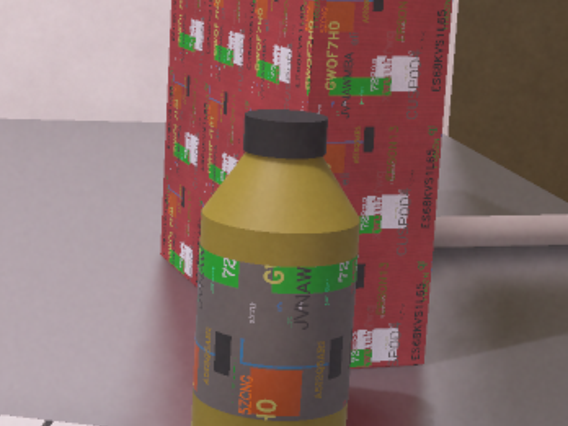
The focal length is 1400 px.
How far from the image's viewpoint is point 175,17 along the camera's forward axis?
734mm

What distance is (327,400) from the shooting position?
0.506 meters

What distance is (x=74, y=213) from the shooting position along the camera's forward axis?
0.859 m

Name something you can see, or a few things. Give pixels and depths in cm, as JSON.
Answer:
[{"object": "marker", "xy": [519, 230], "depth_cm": 83.7}]

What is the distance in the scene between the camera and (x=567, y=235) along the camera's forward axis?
84.8cm

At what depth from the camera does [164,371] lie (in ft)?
1.924
